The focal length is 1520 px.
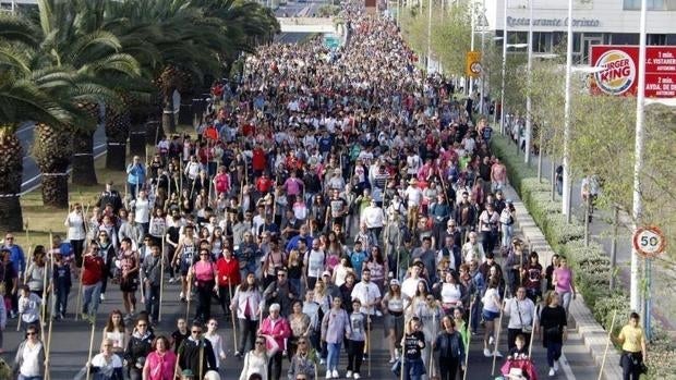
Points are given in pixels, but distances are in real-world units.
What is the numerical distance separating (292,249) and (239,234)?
6.39 feet

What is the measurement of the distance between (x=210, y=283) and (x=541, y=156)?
52.9 ft

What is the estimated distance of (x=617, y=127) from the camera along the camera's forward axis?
23.9m

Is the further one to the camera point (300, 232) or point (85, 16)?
point (85, 16)

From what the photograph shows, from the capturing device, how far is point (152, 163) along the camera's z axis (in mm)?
31641

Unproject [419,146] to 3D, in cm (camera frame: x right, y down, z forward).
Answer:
(195, -105, 3647)

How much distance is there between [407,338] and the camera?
1642 cm

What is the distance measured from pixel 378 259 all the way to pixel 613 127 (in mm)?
5475

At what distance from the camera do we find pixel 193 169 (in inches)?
1197

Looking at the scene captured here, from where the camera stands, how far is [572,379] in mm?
18344

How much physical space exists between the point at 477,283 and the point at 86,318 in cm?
529

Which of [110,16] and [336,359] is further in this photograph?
[110,16]

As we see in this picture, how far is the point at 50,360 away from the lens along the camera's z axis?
18.3 meters

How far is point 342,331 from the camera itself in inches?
691

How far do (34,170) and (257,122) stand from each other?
6205 mm

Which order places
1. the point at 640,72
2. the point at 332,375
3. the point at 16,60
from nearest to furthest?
1. the point at 332,375
2. the point at 640,72
3. the point at 16,60

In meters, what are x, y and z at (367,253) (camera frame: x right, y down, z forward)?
(0.42, 0.90, 21.50)

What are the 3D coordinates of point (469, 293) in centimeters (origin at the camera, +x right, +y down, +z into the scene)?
(168, 132, 1936)

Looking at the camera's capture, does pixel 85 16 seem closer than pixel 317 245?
No

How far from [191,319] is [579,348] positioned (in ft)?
17.3

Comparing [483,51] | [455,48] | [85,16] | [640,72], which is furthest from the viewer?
[455,48]

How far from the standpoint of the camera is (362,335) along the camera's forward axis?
1775cm

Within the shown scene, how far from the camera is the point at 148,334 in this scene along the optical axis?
15.7m
